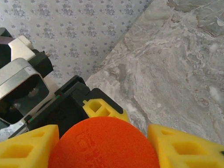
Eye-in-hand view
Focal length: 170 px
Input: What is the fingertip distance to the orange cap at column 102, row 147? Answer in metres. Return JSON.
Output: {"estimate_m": 0.011}
